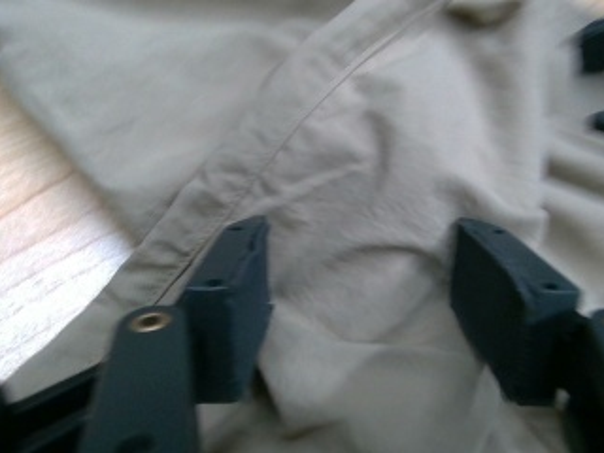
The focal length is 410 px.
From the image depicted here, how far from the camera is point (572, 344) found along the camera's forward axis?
0.214ft

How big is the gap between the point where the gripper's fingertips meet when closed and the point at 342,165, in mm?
20

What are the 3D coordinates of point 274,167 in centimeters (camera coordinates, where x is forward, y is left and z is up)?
(11.1, 0.7, 1.6)

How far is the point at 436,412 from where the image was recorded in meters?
0.088

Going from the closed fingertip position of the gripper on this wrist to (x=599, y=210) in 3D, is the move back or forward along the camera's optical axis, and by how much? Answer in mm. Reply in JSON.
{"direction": "forward", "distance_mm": 25}

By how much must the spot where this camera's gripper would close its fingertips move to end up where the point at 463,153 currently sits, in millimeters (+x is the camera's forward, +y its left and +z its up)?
(12, -34, 24)

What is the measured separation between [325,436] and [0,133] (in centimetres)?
12.6

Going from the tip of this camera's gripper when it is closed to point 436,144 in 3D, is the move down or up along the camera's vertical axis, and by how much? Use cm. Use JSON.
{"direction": "up", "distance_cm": 2.6}

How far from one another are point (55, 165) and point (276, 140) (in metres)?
0.067

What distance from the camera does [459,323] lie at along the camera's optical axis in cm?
9.5

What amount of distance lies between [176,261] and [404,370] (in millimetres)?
58

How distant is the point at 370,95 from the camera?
129 mm

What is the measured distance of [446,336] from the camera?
0.096m

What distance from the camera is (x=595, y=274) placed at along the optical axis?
0.406 ft

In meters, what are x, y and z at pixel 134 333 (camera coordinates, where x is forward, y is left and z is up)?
(0.064, 0.026, -0.016)

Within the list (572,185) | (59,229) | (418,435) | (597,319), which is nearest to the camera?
(597,319)

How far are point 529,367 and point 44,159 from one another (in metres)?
0.136

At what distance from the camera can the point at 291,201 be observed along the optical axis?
108 millimetres

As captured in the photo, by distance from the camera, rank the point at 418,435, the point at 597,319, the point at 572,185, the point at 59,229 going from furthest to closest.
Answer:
1. the point at 572,185
2. the point at 59,229
3. the point at 418,435
4. the point at 597,319

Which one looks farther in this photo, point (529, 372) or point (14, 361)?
point (14, 361)

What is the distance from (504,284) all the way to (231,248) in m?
0.053

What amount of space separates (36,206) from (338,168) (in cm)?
8.6

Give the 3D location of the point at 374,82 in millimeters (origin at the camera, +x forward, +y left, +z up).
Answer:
(133, -24, 47)

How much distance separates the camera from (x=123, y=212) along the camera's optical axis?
0.102 m

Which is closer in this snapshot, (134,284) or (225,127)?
(134,284)

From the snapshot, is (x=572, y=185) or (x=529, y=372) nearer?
(x=529, y=372)

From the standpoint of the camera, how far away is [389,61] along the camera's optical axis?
0.470 feet
